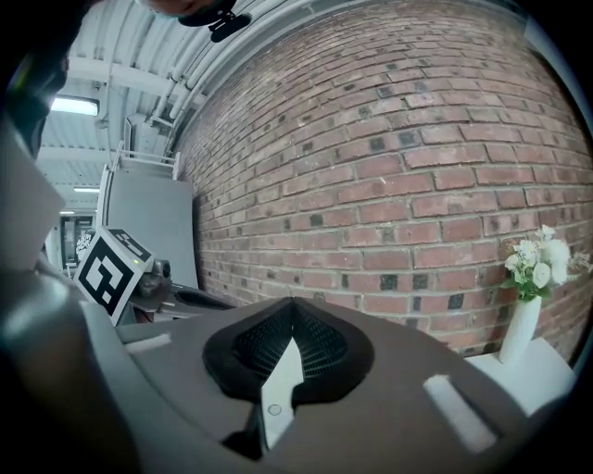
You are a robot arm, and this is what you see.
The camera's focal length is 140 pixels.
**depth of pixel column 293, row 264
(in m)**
0.436 m

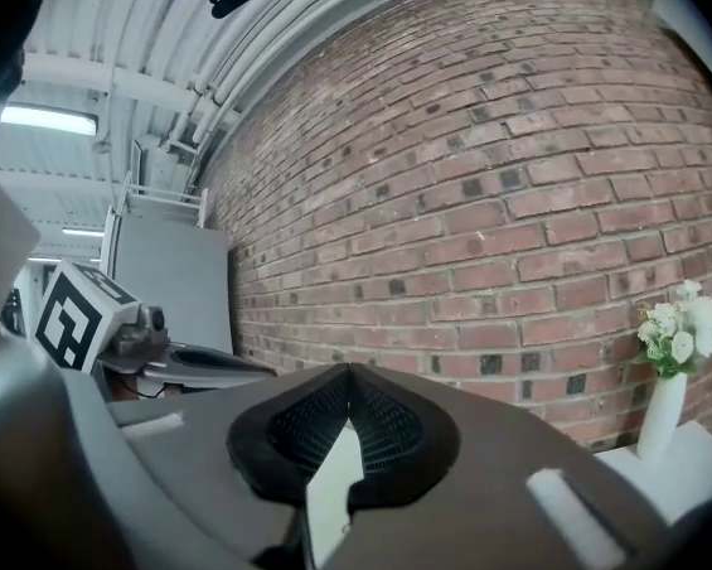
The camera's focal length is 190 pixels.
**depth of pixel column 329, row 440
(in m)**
0.084 m

